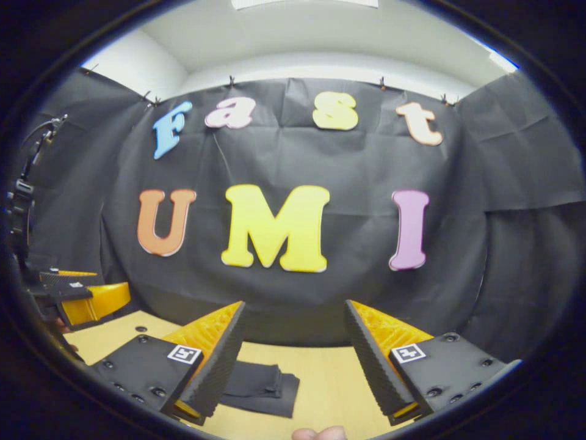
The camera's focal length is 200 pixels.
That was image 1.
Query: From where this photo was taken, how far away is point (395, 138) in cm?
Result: Around 65.2 centimetres
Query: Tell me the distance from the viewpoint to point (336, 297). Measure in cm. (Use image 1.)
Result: Around 56.7 centimetres
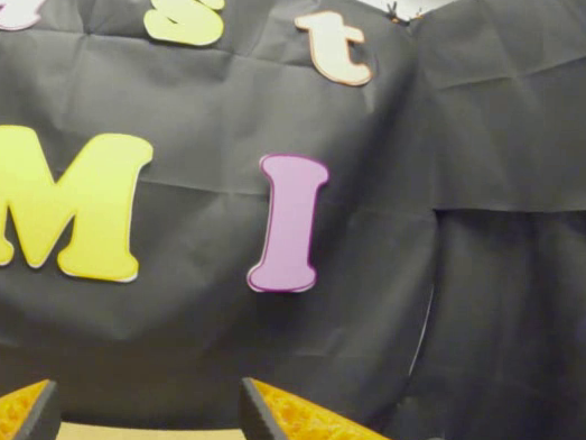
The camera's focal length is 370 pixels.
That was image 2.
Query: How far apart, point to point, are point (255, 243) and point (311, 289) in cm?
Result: Around 17.8 centimetres
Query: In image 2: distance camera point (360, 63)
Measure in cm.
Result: Around 92.8 centimetres
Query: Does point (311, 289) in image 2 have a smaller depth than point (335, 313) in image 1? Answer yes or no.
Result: No
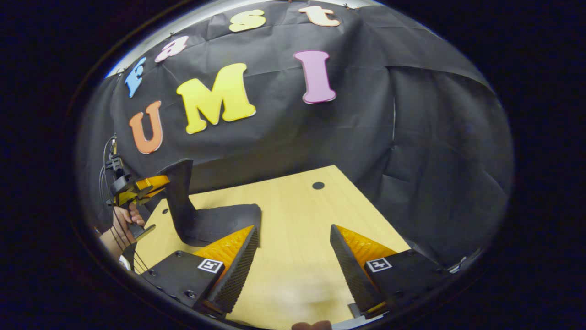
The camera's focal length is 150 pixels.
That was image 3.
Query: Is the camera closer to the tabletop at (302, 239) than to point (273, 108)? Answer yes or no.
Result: Yes
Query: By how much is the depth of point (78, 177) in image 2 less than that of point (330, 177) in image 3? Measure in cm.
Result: 13.2 centimetres
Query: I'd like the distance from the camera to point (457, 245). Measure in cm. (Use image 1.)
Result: Around 56.8 centimetres
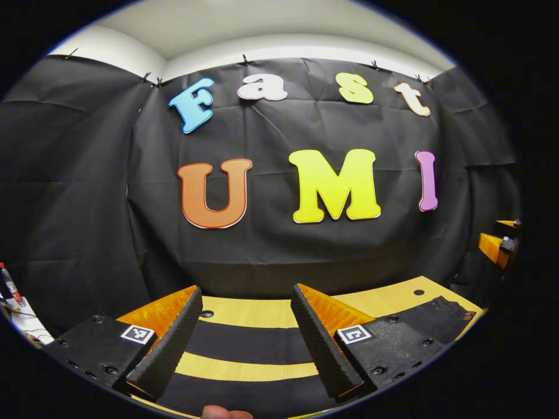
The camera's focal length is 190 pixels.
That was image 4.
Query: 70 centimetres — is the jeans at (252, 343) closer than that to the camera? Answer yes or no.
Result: Yes
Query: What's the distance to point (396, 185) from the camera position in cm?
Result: Around 56.5 centimetres
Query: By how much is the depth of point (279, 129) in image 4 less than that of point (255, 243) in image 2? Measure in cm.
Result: 10.4 centimetres
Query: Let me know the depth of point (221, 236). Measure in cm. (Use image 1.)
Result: Around 60.3 centimetres
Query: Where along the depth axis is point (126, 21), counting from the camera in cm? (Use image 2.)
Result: Around 62.5 centimetres
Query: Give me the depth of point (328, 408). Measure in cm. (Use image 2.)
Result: Around 76.9 centimetres
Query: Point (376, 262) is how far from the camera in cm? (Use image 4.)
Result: Around 57.4 centimetres
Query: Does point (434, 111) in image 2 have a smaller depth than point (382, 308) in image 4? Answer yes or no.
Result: No
